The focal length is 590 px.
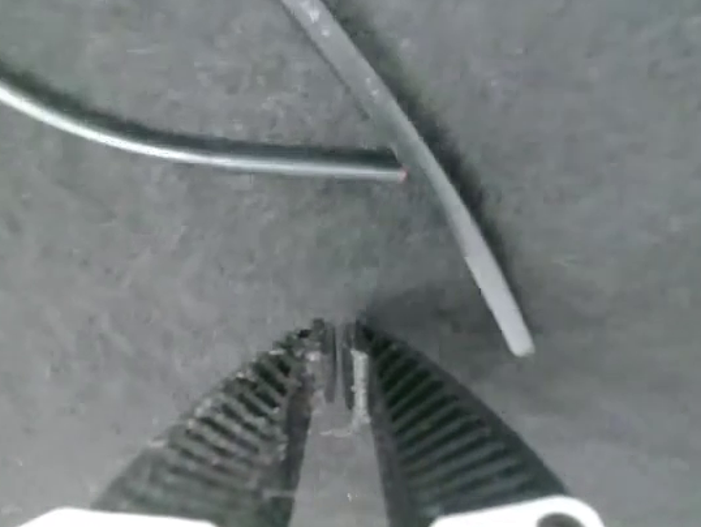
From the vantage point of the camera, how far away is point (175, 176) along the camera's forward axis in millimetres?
116

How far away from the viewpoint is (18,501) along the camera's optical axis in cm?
21.5

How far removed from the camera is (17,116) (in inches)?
4.49

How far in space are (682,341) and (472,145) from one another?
6.0 cm

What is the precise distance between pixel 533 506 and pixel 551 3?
0.229 feet

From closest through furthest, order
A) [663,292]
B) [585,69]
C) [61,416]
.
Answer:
[585,69], [663,292], [61,416]

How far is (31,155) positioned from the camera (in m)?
0.12

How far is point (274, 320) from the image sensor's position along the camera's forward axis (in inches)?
5.31

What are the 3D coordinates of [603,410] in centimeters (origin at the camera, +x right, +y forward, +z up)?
(5.7, 13.2, -3.3)

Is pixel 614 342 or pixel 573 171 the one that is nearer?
pixel 573 171

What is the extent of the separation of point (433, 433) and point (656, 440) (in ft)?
0.23

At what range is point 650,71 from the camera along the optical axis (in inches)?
3.40

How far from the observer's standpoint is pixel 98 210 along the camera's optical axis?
0.410ft

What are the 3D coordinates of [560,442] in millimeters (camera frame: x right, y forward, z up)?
(51, 142, -43)

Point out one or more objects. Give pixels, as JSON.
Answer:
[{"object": "black cord", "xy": [183, 150]}]

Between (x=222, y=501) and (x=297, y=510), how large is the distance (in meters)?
0.11

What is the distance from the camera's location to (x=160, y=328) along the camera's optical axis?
14.4 cm
